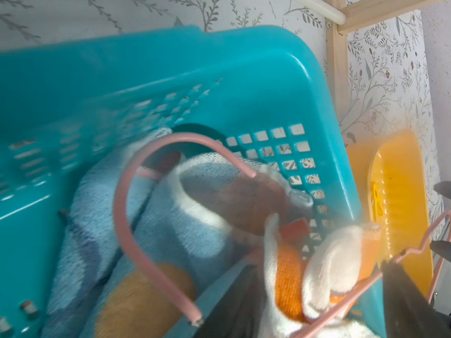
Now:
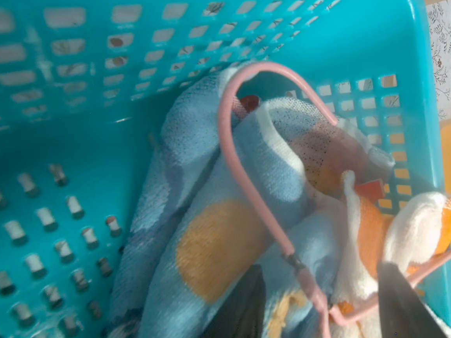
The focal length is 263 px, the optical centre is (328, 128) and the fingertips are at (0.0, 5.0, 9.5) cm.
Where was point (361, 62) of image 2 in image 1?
[270, 114]
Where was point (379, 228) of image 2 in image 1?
[296, 270]
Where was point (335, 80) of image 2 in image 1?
[252, 130]
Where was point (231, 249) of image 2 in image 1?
[152, 314]
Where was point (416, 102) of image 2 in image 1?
[323, 148]
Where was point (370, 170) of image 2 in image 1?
[293, 210]
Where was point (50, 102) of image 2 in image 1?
out of view
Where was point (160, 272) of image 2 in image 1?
out of view
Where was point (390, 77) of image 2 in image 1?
[298, 126]
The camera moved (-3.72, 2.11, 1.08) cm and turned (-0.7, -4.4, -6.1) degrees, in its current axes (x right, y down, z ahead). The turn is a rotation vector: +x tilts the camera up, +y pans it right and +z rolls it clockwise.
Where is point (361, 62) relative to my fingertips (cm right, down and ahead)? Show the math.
Match in image 1: (270, 114)
Lens distortion: small
Without the rotation = (270, 114) rotated by (0.7, 4.4, 6.1) degrees = (293, 106)
Shift in x = 293 - 361 = -68 px
Pixels from centre = 293 - 328 = -35 px
Depth = (focal length · move right - pixels from centre · move ahead) / shift = (263 · (-3.72) - (-35) · 1.08) / (-68) = (-978.36 - (-37.8)) / (-68) = -940.56 / (-68) = 13.8 cm
Right of the camera ≈ 1.7 cm
Down from the camera ≈ -3.3 cm
Offset = (right, down, depth) - fingertips = (1.7, -3.3, 13.8) - (0.0, 5.0, 9.5) = (1.7, -8.3, 4.3) cm
Between the fingers? no
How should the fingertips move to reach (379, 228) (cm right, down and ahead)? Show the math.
Match in image 1: (296, 270)
Lens distortion: small
Without the rotation = (296, 270) rotated by (0.7, 4.4, 6.1) degrees = (302, 262)
Shift in x = 302 - 379 = -77 px
Pixels from centre = 302 - 328 = -26 px
Depth = (focal length · move right - pixels from centre · move ahead) / shift = (263 · (-3.72) - (-26) · 1.08) / (-77) = (-978.36 - (-28.08)) / (-77) = -950.28 / (-77) = 12.3 cm
Right of the camera ≈ 2.4 cm
Down from the camera ≈ 4.4 cm
Offset = (right, down, depth) - fingertips = (2.4, 4.4, 12.3) - (0.0, 5.0, 9.5) = (2.4, -0.6, 2.8) cm
Between the fingers? no
